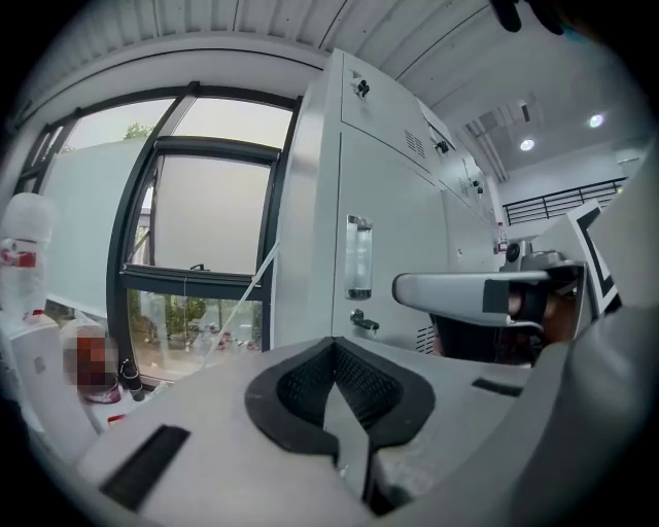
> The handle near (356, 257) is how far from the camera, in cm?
19.8cm.
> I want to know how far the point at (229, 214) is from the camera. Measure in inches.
32.4in.
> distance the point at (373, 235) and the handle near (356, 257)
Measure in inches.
1.8in.
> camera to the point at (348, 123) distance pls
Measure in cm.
21.7cm.
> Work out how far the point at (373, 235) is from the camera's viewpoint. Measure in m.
0.213m.
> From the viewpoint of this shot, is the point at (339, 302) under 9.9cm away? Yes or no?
No.
